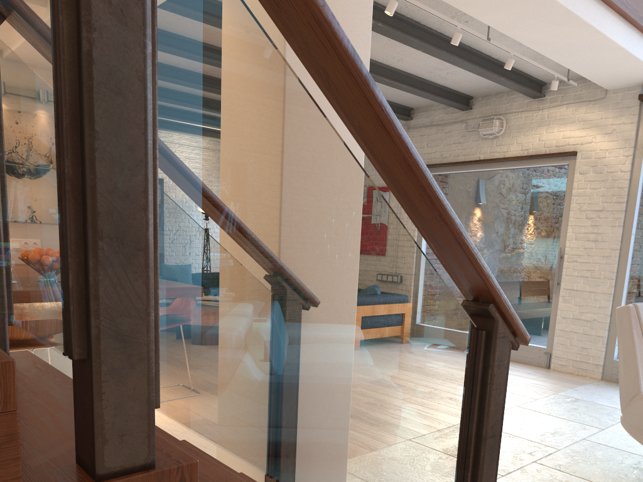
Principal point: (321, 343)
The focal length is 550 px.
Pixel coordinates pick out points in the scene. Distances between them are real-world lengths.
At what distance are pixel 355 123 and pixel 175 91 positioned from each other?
0.40 m

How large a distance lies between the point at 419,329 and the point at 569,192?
17.5ft

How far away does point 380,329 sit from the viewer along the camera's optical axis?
3.84ft

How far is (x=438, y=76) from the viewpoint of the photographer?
5748 mm

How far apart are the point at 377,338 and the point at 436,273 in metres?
0.23

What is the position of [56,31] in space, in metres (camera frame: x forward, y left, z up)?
(0.67, 0.33, 0.38)

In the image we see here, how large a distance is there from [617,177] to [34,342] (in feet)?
17.5

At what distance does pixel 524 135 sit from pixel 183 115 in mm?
6100

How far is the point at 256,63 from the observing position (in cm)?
87

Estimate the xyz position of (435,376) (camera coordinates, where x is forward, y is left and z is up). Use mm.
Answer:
(1331, -277, -81)

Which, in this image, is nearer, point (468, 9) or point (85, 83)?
point (85, 83)

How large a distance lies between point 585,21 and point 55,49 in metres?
4.25

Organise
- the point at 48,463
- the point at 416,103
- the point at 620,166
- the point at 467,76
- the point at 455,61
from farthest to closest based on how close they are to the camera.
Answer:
1. the point at 416,103
2. the point at 467,76
3. the point at 620,166
4. the point at 455,61
5. the point at 48,463

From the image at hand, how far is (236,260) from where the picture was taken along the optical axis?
35.6 inches

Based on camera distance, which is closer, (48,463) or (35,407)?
(48,463)

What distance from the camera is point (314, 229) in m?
1.00

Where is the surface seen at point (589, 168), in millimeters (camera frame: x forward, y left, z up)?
(5556, -2718, 1772)

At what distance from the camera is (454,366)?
54.2 inches

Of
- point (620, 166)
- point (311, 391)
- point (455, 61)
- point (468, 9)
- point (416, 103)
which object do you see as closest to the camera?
point (311, 391)

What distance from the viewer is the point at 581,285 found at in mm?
5711

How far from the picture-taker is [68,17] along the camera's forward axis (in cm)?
67

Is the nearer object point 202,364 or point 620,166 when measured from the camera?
point 202,364

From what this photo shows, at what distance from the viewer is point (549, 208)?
600cm
